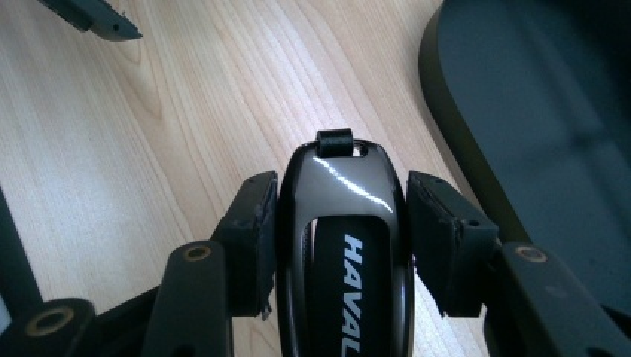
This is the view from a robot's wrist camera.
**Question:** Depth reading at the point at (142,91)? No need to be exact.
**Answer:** 21 cm

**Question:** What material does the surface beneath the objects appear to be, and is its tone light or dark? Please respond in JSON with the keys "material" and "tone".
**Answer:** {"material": "wood or wood-effect", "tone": "light"}

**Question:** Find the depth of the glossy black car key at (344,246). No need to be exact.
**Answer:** 9 cm

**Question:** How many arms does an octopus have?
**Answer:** An octopus has eight arms.

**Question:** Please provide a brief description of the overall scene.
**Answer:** A dark gripper holds a glossy key fob bearing white lettering in the lower middle of the view. A dark tray with a rounded corner lies to the right, and part of another dark object is visible at the upper left.

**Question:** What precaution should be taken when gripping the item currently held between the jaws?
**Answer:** It should be held gently by its sides so that its shiny casing is not scratched and no buttons are pressed.

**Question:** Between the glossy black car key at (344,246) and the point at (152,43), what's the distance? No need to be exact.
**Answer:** 20 cm

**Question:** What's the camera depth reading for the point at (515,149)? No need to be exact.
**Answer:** 22 cm

